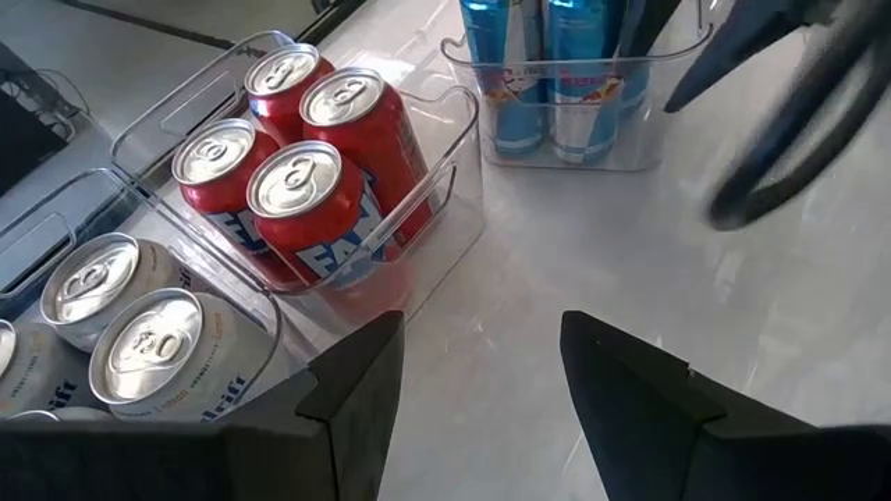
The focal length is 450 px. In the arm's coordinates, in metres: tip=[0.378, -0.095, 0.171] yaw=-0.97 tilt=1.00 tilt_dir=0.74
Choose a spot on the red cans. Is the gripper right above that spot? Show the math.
Red cans: at (300, 167)
Where the gripper would land: (536, 474)
Offset right in the image ~ -0.104 m
Offset up in the image ~ 0.133 m
Image right, in the arm's axes = (cos(yaw), sin(yaw)) = (cos(-0.97), sin(-0.97)) = (0.565, -0.825)
Image up, in the arm's axes = (-sin(yaw), cos(yaw)) = (0.825, 0.565)
Move = offset right * image right + offset up * image up = -0.104 * (0.565, -0.825) + 0.133 * (0.825, 0.565) = (0.051, 0.161) m
Goal = tip + move = (0.378, -0.095) + (0.051, 0.161) = (0.429, 0.066) m
Distance to move = sqrt(0.051**2 + 0.161**2) = 0.169 m
Lined up (within 0.02 m)? 0.169 >= 0.02, so no
